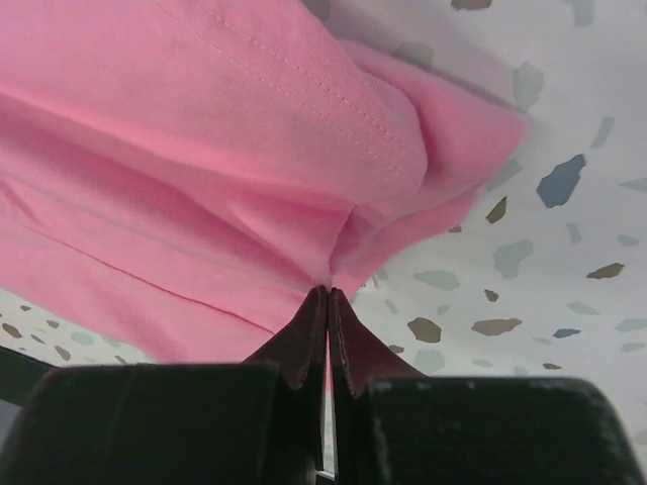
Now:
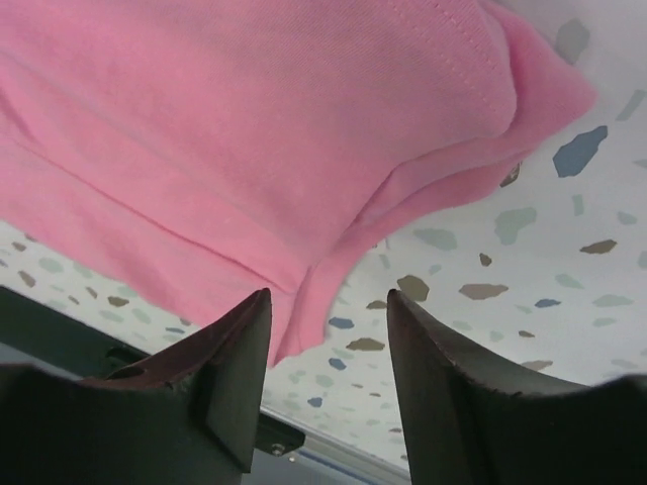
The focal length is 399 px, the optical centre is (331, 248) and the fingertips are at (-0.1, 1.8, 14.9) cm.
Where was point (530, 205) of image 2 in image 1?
[524, 238]
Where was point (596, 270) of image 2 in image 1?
[609, 294]
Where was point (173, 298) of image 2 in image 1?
[183, 357]
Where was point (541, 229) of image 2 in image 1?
[541, 260]
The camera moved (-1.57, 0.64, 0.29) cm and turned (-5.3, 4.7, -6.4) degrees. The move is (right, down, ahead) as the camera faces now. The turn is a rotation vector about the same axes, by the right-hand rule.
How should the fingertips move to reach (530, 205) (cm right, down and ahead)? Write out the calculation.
Match in image 1: (524, 238)
Lens distortion: small
Corrected for the turn = (524, 238) rotated by (5.3, -4.7, 6.4) degrees = (488, 221)
Disparity in x = 488 - 530 = -42 px
Pixels from centre = 488 - 331 = 157 px
Depth = (focal length · move right - pixels from centre · move ahead) / disparity = (399 · (-1.57) - 157 · 0.29) / (-42) = (-626.43 - 45.53) / (-42) = -671.96 / (-42) = 16.0 cm
Right of the camera = (x - centre x) · depth / focal length = (530 - 331) · 16.0 / 399 = 8.0 cm
Down from the camera = (y - centre y) · depth / focal length = (205 - 248) · 16.0 / 399 = -1.7 cm
From the fingertips = (right, down, depth) - fingertips = (8.0, -1.7, 16.0) - (-0.1, 1.8, 14.9) = (8.1, -3.5, 1.1) cm
Between the fingers? no
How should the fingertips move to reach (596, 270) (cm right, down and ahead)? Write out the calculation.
Match in image 1: (609, 294)
Lens distortion: small
Corrected for the turn = (609, 294) rotated by (5.3, -4.7, 6.4) degrees = (556, 283)
Disparity in x = 556 - 596 = -40 px
Pixels from centre = 556 - 331 = 225 px
Depth = (focal length · move right - pixels from centre · move ahead) / disparity = (399 · (-1.57) - 225 · 0.29) / (-40) = (-626.43 - 65.25) / (-40) = -691.68 / (-40) = 17.3 cm
Right of the camera ≈ 11.7 cm
Down from the camera ≈ 0.9 cm
From the fingertips = (right, down, depth) - fingertips = (11.7, 0.9, 17.3) - (-0.1, 1.8, 14.9) = (11.8, -0.9, 2.4) cm
Between the fingers? no
